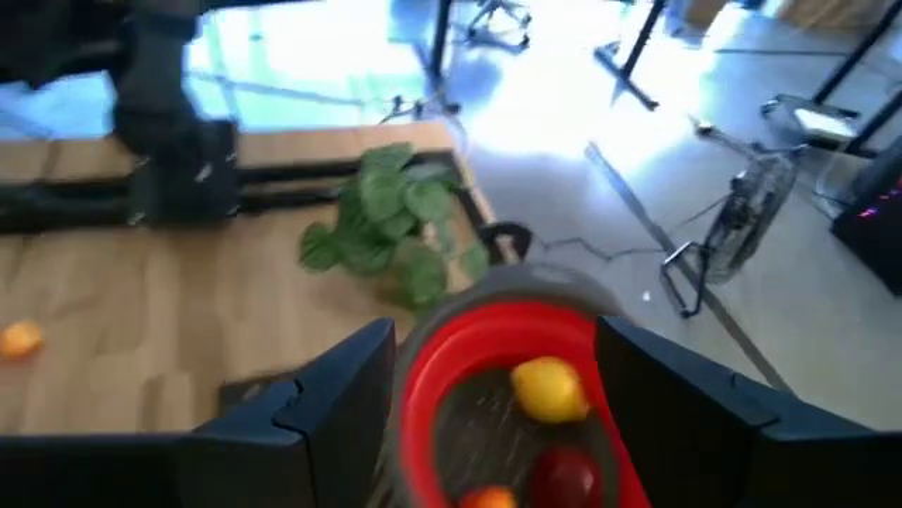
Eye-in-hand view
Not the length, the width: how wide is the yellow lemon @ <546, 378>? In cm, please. 4.5
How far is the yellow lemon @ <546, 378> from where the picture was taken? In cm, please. 32.2
